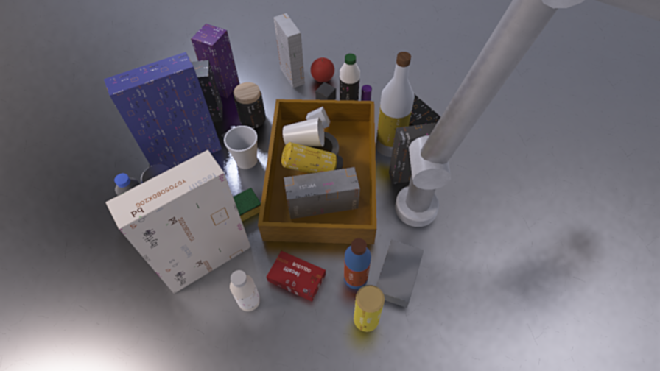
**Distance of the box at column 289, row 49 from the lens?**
Approximately 1211 millimetres

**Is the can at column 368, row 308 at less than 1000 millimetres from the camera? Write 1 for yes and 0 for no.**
1

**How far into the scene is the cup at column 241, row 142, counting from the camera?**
Approximately 1168 millimetres

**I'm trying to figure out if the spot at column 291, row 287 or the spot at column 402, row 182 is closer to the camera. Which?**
The spot at column 291, row 287

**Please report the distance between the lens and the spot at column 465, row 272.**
Approximately 1007 millimetres

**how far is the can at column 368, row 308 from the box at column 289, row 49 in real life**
Approximately 723 millimetres

